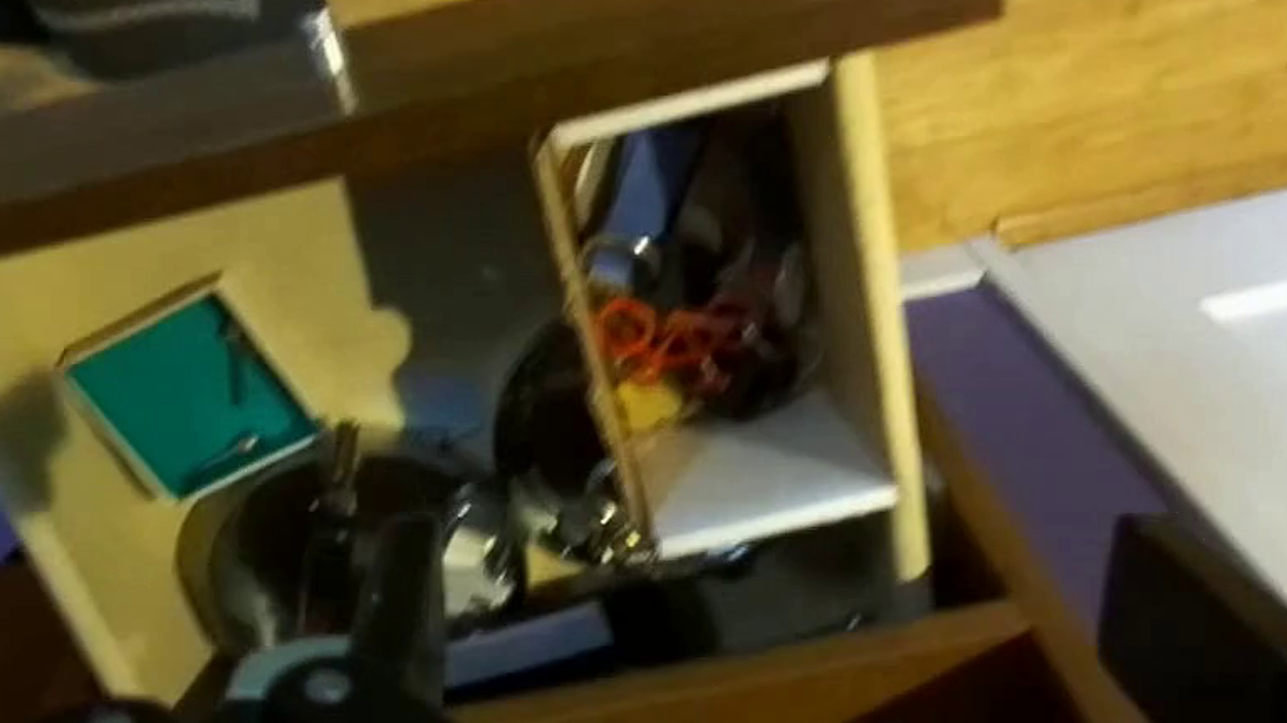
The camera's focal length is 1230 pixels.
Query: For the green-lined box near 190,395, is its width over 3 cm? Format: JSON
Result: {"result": true}
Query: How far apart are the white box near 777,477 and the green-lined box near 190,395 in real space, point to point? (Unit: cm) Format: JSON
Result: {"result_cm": 21.8}
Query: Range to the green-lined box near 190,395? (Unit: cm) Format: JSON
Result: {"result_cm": 46.0}
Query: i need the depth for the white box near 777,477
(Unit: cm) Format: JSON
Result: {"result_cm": 40.4}
